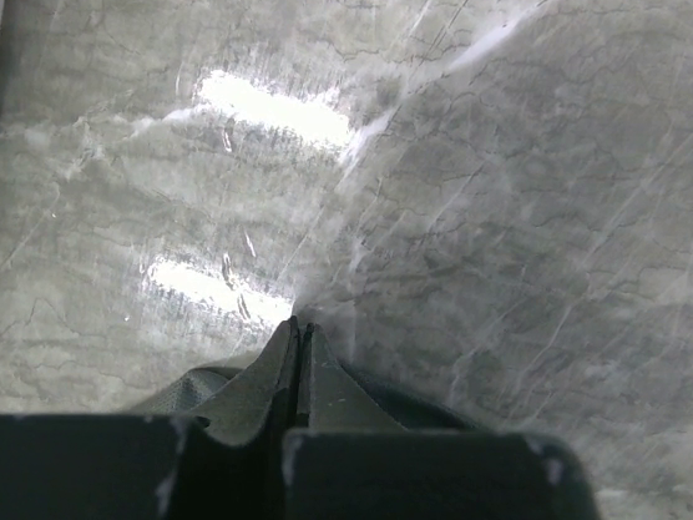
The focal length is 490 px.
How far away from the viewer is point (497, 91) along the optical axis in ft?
0.434

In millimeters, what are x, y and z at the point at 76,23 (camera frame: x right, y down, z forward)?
(-78, -68, 138)

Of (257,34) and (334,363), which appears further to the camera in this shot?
(257,34)

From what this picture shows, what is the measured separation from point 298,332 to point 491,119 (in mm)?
78

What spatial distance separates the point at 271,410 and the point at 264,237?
0.249 feet

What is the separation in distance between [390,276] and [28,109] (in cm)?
12.2

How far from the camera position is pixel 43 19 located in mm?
139

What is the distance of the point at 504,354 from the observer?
149 millimetres

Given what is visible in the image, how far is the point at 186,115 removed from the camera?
142 millimetres

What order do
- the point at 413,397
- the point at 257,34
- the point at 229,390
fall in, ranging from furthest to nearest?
the point at 413,397 → the point at 257,34 → the point at 229,390

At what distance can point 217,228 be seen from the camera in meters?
0.149

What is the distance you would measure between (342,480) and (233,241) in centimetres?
12.5

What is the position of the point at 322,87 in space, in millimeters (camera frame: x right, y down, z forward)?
(-7, -48, 136)

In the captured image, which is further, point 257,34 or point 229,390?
point 257,34

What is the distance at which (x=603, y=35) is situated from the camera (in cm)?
12.7

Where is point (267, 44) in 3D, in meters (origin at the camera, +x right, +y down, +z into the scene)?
(-0.022, -0.059, 0.135)

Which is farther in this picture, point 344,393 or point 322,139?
point 322,139

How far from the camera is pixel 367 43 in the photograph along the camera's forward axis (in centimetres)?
13.2

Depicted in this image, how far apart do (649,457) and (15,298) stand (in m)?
0.214

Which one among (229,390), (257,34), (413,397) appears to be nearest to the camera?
(229,390)

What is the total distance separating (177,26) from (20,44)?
0.050 meters

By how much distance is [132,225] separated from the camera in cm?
15.1

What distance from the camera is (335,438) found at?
0.107ft
